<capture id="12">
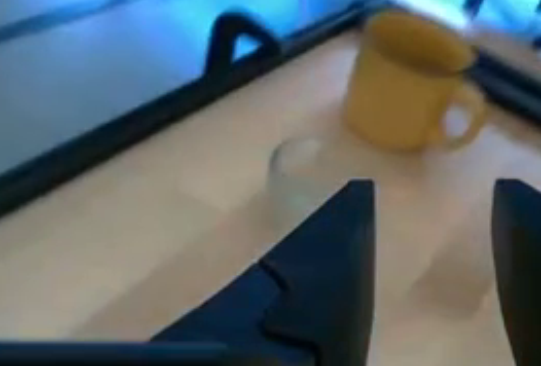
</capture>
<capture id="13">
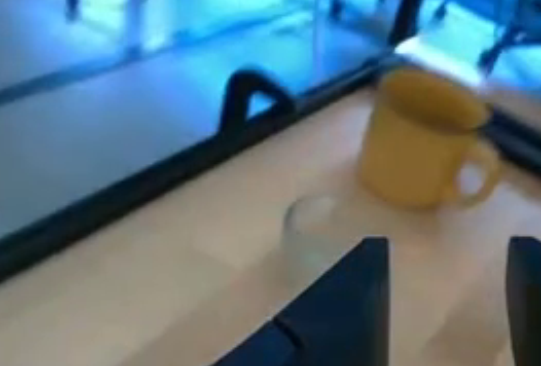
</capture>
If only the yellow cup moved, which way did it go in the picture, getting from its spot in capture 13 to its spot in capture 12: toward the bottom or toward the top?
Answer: toward the top
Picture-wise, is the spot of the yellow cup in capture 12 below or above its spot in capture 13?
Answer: above
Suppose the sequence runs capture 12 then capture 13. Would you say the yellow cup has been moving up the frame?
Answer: no
